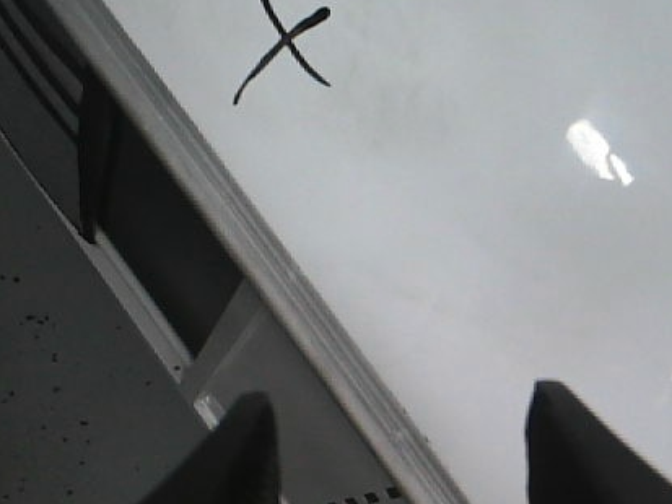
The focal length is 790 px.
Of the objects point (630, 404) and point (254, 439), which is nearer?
point (254, 439)

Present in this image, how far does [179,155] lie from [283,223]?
0.164ft

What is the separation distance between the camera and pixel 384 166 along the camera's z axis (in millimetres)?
289

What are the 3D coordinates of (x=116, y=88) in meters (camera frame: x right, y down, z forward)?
(-0.087, -0.065, 0.325)

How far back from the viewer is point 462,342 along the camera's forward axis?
0.945ft

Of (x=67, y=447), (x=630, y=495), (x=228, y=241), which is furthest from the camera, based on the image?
(x=67, y=447)

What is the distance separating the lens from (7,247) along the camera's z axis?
1.10 metres

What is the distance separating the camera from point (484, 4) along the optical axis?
0.27 m

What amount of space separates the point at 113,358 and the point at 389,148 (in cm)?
87.1

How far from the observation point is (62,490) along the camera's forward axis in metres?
1.01

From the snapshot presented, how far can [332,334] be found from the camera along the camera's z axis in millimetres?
307

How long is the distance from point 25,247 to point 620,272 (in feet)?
3.24

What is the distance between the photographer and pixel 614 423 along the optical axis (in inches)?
10.65

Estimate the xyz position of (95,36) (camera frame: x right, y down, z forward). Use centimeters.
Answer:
(-9.5, -8.6, 32.7)

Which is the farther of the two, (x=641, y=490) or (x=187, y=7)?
(x=187, y=7)

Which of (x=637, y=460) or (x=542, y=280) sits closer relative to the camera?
(x=637, y=460)

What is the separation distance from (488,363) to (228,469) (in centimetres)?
20.7

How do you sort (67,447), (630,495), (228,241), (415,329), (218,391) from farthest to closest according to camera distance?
(67,447)
(218,391)
(228,241)
(415,329)
(630,495)

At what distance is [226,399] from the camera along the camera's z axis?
2.032 ft

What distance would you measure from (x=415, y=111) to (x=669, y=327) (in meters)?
0.11

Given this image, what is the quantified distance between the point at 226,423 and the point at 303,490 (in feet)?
1.72

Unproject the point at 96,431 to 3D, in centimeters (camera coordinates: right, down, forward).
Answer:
(-29.8, 22.5, 104.5)

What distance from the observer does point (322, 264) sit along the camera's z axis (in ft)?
1.01
